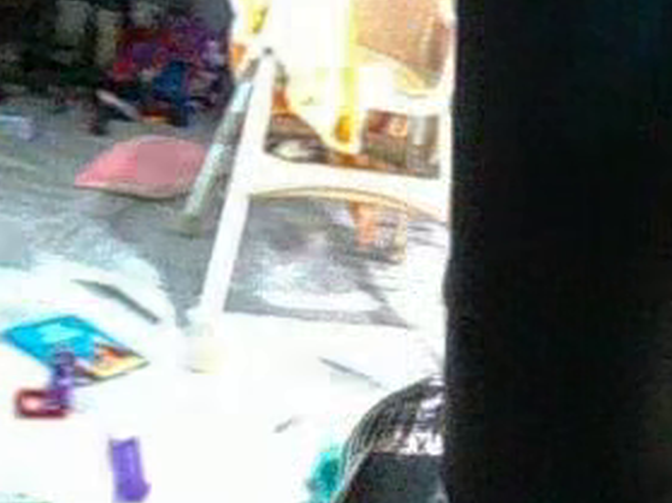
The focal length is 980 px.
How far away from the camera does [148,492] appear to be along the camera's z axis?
4.842 feet

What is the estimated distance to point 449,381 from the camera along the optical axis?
0.062 meters

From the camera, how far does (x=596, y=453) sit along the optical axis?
0.179 feet

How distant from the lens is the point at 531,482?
57mm

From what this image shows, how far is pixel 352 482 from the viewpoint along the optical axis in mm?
70
